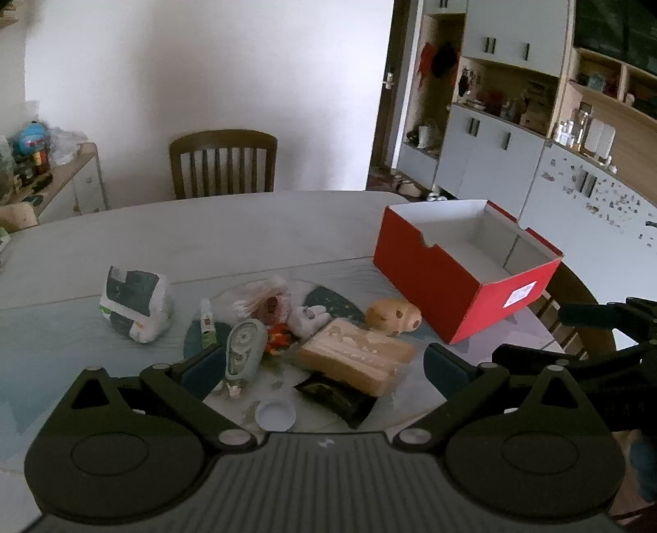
<question>What's the depth of the yellow spotted toy located at (x=392, y=318) in this frame (centimetres)? Just the number.</question>
<answer>36.9</answer>
<question>What's the depth to the white plush located at (x=308, y=318) (centimetres)? Just the number.</question>
<answer>38.0</answer>
<question>Tell which is farther away: the dark packet located at (x=335, y=400) or the small tube located at (x=207, y=324).</question>
<answer>small tube</answer>
<question>What distance separates the white cap located at (x=275, y=414) from the small tube located at (x=207, y=324) (centimetres)? Just the number.</question>
<answer>14.6</answer>
<question>how far away is the yellow spotted toy located at (x=392, y=318) from the white plush located at (x=308, y=318)
Answer in centimetres. Just the number.</question>
<answer>10.4</answer>
<question>Does the white cap located at (x=275, y=414) or the white-and-dark pack located at (x=136, y=304) sit farther from the camera?</question>
<answer>white-and-dark pack</answer>
